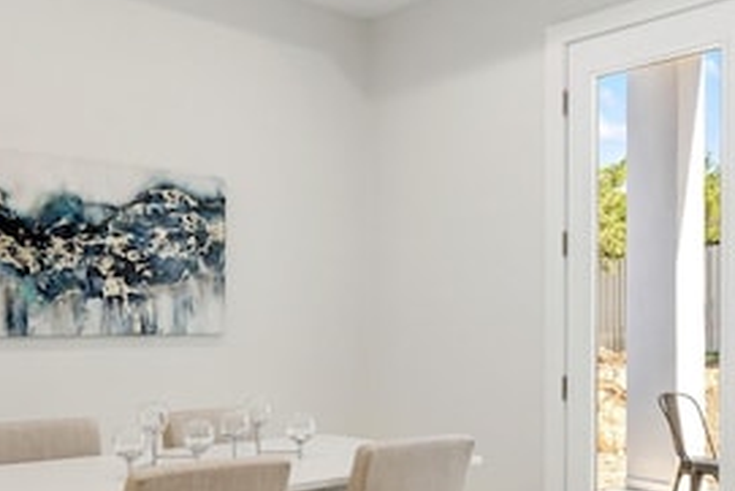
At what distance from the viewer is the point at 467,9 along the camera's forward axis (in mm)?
4629

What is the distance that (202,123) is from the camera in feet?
14.2

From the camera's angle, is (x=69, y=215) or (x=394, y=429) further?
(x=394, y=429)

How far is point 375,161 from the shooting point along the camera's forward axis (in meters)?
5.05

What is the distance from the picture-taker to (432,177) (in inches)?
186

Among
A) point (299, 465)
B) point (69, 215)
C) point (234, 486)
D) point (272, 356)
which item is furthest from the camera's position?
point (272, 356)

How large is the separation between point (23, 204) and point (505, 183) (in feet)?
7.25

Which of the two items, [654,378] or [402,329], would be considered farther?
[402,329]

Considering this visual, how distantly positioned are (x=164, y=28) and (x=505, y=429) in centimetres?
249

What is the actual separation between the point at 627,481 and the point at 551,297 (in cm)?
86

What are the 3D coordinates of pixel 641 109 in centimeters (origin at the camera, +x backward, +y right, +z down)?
(-393, 115, -56)

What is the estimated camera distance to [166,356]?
4067 mm

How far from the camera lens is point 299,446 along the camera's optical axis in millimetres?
3021

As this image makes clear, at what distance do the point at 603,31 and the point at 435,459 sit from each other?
7.47 ft

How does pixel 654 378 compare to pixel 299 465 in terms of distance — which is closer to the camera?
pixel 299 465

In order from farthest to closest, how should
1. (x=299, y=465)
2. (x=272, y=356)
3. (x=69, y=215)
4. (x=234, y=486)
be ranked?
1. (x=272, y=356)
2. (x=69, y=215)
3. (x=299, y=465)
4. (x=234, y=486)

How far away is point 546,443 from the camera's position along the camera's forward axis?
161 inches

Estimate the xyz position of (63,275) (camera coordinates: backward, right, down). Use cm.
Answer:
(-371, -130, 13)

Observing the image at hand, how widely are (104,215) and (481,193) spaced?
1.82 m

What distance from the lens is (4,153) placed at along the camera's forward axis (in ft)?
11.7

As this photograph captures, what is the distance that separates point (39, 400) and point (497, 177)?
236 cm

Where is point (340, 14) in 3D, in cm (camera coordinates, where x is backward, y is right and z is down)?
(-502, -16, -125)

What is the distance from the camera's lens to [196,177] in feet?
13.9
